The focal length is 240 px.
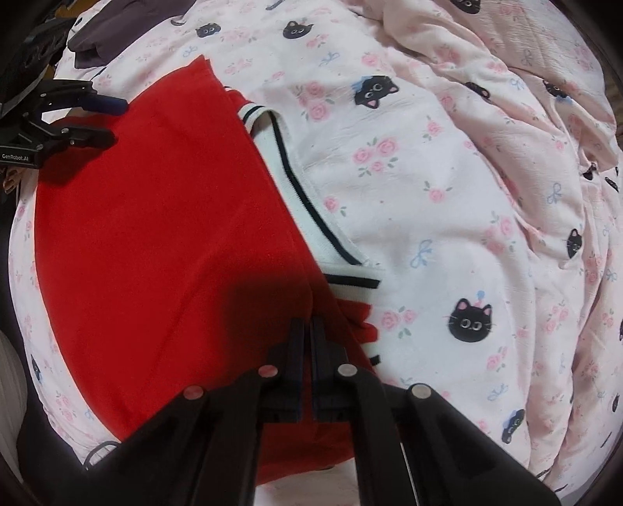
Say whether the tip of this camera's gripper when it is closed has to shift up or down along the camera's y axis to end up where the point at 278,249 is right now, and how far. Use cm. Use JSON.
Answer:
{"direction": "up", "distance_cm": 4.4}

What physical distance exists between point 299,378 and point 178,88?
232mm

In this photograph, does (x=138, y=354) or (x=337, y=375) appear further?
(x=138, y=354)

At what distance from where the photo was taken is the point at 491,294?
0.113m

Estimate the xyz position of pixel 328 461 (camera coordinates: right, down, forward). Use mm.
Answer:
(14, 130, 117)

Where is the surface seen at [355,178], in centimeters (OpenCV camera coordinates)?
(2.8, -4.9, 13.0)

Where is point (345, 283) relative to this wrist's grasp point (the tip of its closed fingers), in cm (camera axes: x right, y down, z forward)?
(2.0, -2.5, 0.0)

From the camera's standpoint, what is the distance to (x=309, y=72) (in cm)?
13.3

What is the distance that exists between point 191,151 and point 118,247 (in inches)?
3.26

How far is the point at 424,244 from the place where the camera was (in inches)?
4.68

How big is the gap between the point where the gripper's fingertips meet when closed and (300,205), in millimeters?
72

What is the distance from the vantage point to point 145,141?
137mm

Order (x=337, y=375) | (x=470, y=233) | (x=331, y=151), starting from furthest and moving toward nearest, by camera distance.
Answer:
(x=331, y=151) → (x=470, y=233) → (x=337, y=375)

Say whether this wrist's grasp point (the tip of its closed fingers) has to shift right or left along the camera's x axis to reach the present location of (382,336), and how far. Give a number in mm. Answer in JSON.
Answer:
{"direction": "right", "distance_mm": 43}

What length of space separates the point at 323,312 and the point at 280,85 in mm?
162

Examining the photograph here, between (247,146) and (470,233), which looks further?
(247,146)

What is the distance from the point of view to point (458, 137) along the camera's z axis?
0.371 ft

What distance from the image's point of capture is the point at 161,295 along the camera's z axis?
0.408 feet

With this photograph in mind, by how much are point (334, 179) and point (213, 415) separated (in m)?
0.131

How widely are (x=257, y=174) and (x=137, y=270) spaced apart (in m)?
0.099

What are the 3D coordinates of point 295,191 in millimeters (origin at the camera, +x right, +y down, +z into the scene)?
(-7, -43, 141)

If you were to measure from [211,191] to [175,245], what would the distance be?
40 millimetres

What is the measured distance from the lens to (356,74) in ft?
0.401

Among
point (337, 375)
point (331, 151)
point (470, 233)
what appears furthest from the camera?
point (331, 151)

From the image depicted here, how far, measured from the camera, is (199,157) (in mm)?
138

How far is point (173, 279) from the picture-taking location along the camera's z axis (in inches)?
4.96
